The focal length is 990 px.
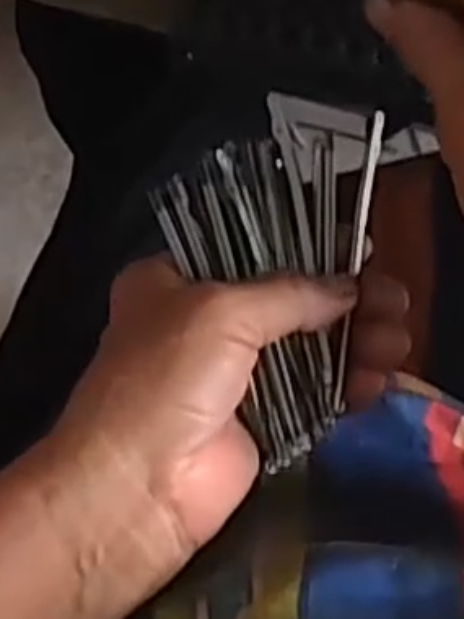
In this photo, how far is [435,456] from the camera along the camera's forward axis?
40.6 cm

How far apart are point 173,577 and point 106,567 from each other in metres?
0.028

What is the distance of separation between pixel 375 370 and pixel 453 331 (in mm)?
190

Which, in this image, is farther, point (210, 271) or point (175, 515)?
point (210, 271)

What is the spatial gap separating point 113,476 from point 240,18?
18.0cm

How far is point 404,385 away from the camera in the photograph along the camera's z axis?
0.438m

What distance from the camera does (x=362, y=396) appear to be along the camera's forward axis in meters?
0.345

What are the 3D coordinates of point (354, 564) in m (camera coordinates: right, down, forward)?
(0.038, 0.079, 0.310)

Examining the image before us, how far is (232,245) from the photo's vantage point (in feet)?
1.112

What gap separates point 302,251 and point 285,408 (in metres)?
0.055

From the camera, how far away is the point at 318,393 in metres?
0.349

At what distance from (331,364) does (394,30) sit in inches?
4.53

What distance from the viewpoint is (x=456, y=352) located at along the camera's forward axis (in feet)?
1.711

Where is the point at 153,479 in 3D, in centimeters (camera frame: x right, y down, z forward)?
(-2.4, 5.1, 29.9)

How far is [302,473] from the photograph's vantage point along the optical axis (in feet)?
1.241

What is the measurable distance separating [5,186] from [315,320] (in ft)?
2.209

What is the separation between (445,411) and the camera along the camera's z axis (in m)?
0.433

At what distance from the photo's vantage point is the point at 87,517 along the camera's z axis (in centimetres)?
29.4

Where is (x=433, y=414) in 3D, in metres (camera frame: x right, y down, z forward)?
(0.086, 0.045, 0.430)
